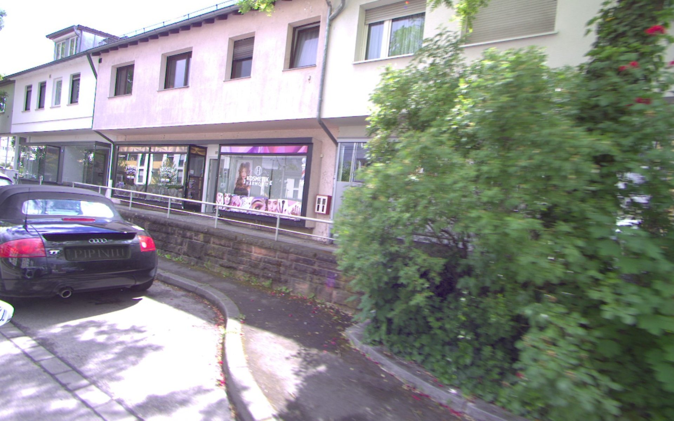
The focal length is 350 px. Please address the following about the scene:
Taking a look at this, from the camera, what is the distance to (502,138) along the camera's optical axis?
216 cm

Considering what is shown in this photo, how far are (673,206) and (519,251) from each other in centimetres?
105

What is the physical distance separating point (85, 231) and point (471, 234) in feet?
13.5

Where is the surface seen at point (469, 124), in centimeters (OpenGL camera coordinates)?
(89, 63, -236)

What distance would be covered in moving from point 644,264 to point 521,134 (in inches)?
40.3

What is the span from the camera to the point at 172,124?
11826 mm

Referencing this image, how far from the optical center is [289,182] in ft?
35.1

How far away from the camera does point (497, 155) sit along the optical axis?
222 centimetres

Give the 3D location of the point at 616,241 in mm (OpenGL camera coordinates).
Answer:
(1643, -124, -2046)

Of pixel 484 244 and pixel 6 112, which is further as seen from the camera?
pixel 6 112

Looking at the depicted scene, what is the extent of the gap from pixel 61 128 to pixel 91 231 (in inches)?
677

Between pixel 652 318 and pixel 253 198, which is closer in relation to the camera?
pixel 652 318

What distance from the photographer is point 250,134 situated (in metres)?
11.3

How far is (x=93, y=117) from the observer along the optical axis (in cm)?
1499

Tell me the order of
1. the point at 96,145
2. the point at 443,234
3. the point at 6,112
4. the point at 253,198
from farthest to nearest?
the point at 6,112 → the point at 96,145 → the point at 253,198 → the point at 443,234

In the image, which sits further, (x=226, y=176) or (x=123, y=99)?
(x=123, y=99)

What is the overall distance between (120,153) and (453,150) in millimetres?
16066

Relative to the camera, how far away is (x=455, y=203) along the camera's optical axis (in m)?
2.15

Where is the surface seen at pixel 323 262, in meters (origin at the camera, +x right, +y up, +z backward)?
(-0.22, -0.59, -4.93)

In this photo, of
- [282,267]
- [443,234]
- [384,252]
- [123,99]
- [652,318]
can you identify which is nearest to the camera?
[652,318]

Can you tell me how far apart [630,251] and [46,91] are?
77.8 ft

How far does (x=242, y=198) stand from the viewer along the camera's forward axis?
11.6 metres

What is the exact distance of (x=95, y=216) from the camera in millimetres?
4400
